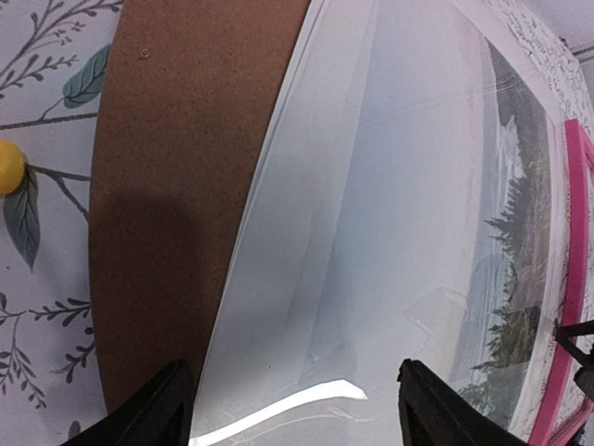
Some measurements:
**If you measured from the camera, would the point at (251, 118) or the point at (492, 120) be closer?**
point at (251, 118)

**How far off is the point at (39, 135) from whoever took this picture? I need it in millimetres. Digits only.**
83

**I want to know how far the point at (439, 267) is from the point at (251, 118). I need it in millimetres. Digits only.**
116

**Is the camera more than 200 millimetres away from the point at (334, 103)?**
No.

